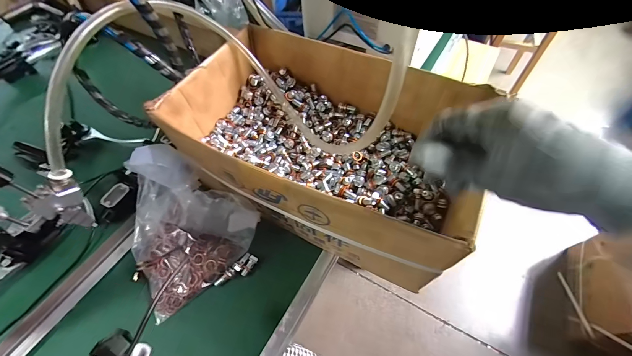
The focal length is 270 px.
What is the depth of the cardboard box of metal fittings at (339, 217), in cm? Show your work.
Edge pixels: (143, 107), (485, 198)
Actual span ~ 48.5 cm
Apparent span = sqrt((485 - 143)**2 + (198 - 107)**2) = 354 px
Distance = focal length * actual span / apparent span = 270 * 48.5 / 354 = 37.0 cm
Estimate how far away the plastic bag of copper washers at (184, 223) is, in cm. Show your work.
Edge pixels: (158, 143), (158, 325)
Actual span ~ 23.7 cm
Apparent span = 325 - 143 = 182 px
Distance = focal length * actual span / apparent span = 270 * 23.7 / 182 = 35.2 cm
